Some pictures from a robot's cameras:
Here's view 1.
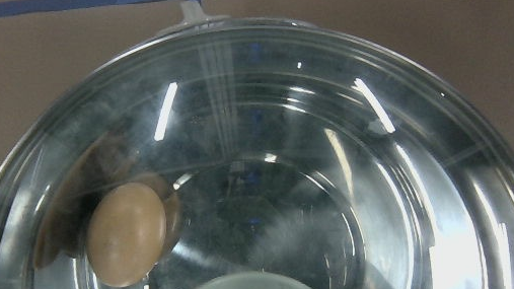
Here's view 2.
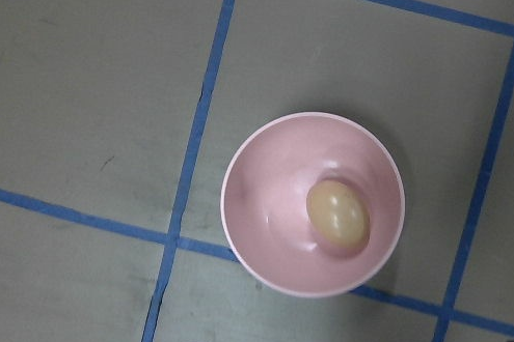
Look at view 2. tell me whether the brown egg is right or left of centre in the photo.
right
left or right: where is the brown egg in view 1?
left
